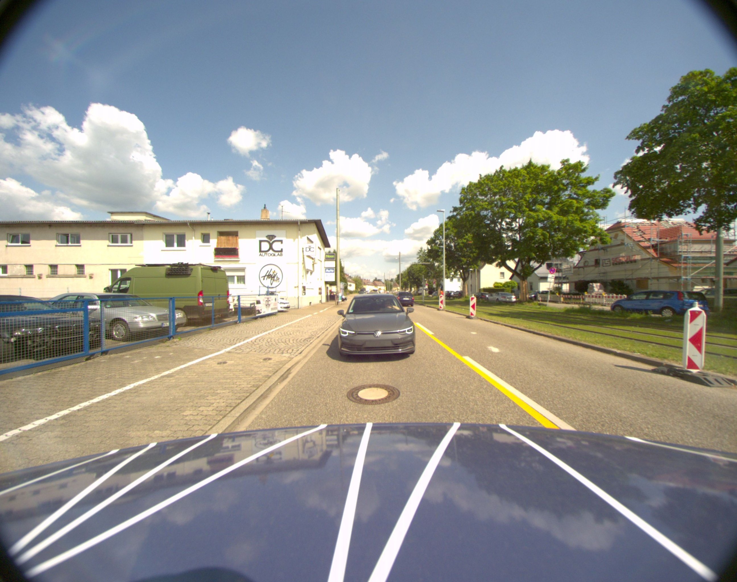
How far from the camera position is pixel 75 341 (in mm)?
5785

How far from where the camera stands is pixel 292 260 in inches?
846

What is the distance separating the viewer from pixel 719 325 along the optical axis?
402 inches

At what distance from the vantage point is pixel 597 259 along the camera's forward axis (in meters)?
33.6

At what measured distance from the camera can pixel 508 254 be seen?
25.9m

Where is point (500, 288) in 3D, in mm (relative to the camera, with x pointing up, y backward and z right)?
(990, -47160, 23742)

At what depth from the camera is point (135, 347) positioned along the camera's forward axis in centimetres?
728

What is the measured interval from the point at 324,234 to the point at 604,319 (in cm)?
2499

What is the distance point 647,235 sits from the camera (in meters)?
29.3

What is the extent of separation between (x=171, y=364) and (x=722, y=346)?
14.7 meters

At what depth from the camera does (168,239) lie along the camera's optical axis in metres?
22.0

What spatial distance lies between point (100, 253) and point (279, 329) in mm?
22187

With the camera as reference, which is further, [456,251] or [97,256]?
[456,251]

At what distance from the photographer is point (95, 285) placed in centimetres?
2161

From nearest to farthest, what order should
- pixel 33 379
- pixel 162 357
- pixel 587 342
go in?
pixel 33 379 → pixel 162 357 → pixel 587 342

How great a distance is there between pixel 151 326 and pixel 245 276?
15.7m

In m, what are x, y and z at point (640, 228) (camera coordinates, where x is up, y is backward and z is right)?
(7.70, -30.24, 31.63)

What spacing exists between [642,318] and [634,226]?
26423mm

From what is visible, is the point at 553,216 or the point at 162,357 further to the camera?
the point at 553,216

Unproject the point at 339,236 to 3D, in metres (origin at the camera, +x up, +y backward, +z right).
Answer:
(6.03, -27.14, -3.16)

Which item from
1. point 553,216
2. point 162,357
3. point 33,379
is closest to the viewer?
point 33,379

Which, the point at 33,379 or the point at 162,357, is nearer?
the point at 33,379

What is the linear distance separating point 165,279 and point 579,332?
16.4 m
